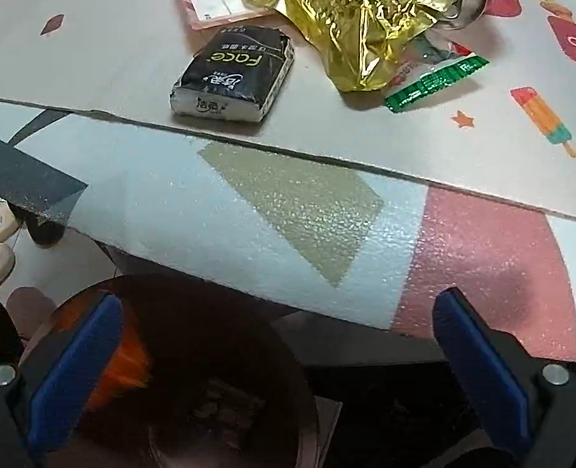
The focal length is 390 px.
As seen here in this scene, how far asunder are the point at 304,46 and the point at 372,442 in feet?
1.815

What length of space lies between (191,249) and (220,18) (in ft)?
0.483

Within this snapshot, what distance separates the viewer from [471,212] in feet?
0.491

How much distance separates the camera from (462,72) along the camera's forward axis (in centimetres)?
17.5

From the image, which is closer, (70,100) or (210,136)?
(210,136)

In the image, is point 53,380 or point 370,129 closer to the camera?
point 53,380

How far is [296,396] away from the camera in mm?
270

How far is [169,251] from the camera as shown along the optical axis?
160 millimetres

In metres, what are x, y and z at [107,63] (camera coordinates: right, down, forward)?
(-0.121, -0.110, 0.219)

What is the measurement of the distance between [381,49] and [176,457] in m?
0.503

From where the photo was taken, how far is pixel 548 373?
0.068 metres

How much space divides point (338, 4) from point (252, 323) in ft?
0.777

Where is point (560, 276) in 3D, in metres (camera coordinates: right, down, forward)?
(0.114, 0.022, 0.133)

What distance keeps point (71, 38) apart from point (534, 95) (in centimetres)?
33.6

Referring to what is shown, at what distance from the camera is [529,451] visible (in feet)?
0.167

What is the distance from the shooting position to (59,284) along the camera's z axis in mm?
680

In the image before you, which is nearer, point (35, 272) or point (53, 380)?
point (53, 380)

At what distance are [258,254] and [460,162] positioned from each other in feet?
0.322

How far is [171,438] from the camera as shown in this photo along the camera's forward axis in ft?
1.445

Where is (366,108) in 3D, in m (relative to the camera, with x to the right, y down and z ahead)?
(0.039, -0.061, 0.180)

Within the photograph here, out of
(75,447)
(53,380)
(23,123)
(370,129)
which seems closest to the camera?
(53,380)

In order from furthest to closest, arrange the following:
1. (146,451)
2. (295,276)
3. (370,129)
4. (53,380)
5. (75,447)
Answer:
(146,451) > (75,447) > (370,129) > (295,276) > (53,380)

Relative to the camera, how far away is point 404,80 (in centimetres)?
18.1
